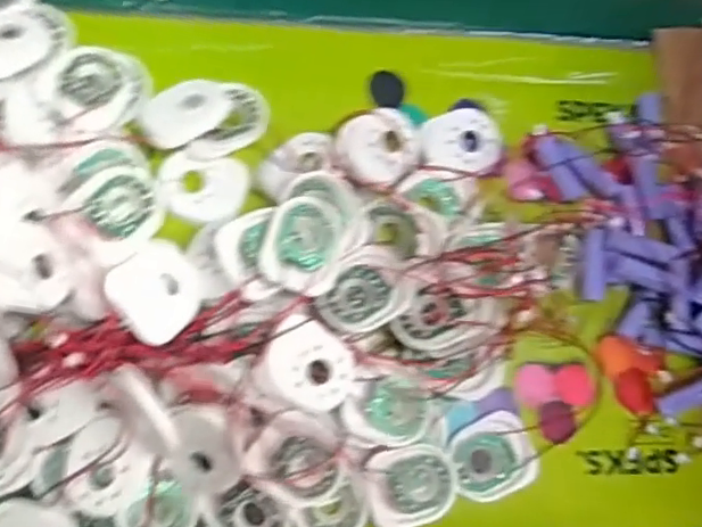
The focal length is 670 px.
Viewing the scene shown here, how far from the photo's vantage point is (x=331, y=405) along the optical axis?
1.289ft

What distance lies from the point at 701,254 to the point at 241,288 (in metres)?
0.33

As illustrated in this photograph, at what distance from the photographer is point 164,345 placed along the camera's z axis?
0.36 m

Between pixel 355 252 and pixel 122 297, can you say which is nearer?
pixel 122 297

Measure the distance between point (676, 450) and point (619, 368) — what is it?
7.0 centimetres

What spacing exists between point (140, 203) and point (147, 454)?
5.83 inches

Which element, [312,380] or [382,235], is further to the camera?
[382,235]

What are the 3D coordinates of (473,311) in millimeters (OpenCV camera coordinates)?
(75, 29, 419)

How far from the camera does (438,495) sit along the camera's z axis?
0.42m

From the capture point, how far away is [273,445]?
384 millimetres

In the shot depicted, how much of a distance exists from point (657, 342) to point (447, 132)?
0.20m

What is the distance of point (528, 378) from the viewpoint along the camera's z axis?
0.46m

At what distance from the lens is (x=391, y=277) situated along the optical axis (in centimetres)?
42.5

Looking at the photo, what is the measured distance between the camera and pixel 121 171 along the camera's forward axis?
15.39 inches

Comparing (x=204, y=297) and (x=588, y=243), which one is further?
(x=588, y=243)

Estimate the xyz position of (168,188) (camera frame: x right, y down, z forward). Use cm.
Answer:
(-11.6, -4.8, 41.8)

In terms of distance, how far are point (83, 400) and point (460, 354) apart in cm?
23.2

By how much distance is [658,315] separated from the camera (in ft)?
1.54

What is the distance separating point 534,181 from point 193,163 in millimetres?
239

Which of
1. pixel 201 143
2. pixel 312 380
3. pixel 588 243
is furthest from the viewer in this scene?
pixel 588 243

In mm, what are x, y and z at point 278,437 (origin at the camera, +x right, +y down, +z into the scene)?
(-43, 101, 385)

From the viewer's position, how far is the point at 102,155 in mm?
394

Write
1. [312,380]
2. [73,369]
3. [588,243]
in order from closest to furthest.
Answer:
[73,369]
[312,380]
[588,243]
